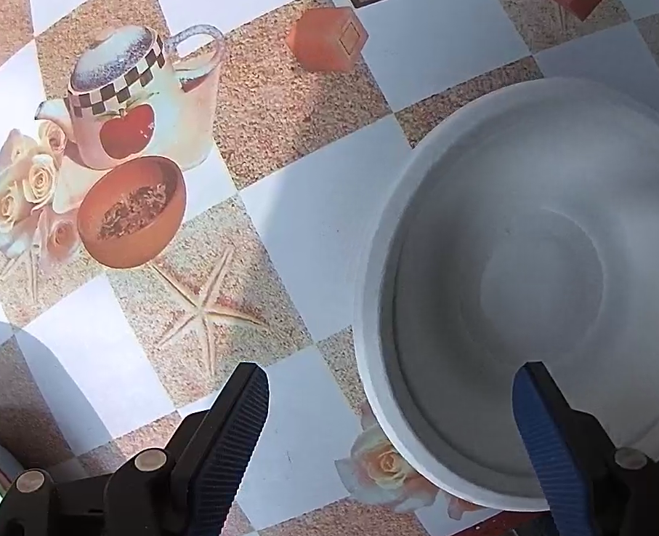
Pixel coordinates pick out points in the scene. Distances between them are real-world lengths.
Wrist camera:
how far apart point <193, 96> and point <447, 36>
Tell me briefly.

roughly 10.1 centimeters

is the white foam bowl near <554, 284> closer than 10 centimeters to the camera

No.

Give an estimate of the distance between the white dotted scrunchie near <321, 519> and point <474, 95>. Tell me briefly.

I can't see the white dotted scrunchie here.

